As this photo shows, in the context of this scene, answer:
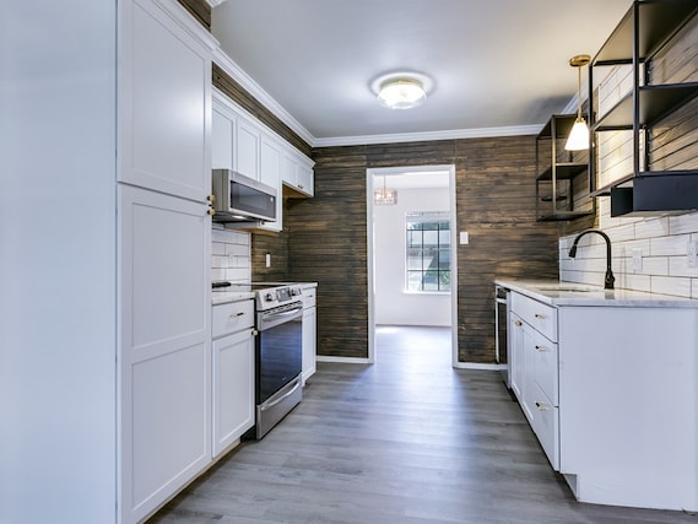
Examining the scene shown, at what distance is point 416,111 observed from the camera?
3705 millimetres

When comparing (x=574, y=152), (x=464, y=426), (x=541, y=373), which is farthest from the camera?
(x=574, y=152)

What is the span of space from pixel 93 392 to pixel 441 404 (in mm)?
2405

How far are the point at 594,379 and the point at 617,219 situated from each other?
1307mm

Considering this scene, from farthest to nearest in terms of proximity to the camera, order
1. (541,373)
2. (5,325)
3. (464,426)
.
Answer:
(464,426)
(541,373)
(5,325)

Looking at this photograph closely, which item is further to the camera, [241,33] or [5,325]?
[241,33]

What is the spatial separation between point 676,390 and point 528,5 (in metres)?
2.10

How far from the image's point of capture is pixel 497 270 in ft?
13.7

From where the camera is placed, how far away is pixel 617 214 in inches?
84.2

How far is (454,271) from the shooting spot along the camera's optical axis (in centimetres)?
426

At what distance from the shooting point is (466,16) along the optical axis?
2.30 metres

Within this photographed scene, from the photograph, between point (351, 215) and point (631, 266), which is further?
point (351, 215)

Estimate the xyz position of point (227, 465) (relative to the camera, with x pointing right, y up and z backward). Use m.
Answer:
(-0.67, -1.13, -2.24)

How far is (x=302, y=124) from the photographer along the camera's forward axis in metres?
4.11

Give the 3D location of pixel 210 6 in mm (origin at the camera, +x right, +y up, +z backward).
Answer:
(-742, 1371, -2174)

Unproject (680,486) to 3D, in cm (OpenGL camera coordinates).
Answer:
(148, -100, -175)

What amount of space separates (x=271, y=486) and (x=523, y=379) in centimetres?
173

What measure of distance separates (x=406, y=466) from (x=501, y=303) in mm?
1927

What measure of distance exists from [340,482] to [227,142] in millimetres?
2238

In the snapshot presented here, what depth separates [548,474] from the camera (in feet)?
6.80

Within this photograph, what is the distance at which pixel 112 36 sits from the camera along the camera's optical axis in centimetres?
149

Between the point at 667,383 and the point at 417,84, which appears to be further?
the point at 417,84

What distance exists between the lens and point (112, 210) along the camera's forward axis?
1485mm
